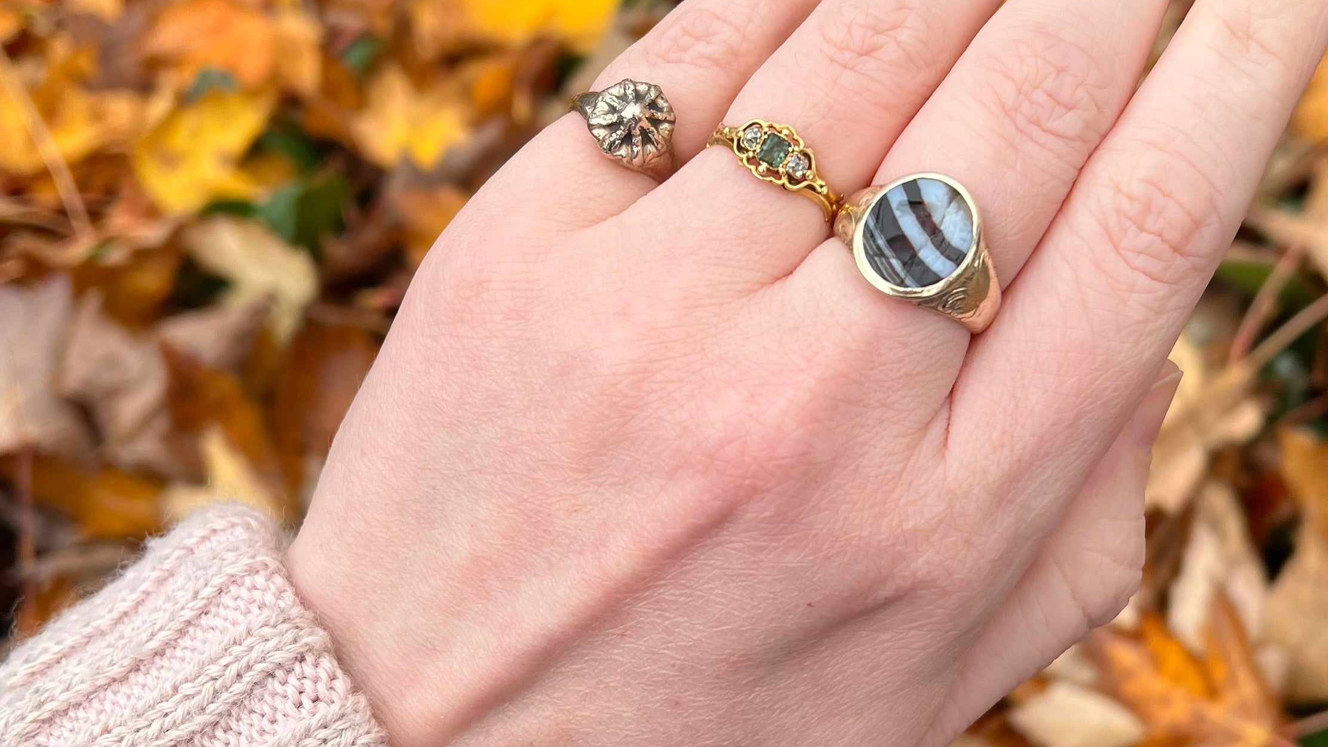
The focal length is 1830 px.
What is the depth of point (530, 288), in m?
0.25
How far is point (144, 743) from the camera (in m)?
0.24
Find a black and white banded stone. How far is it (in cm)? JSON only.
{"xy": [918, 233], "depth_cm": 23.5}
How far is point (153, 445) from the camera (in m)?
0.32
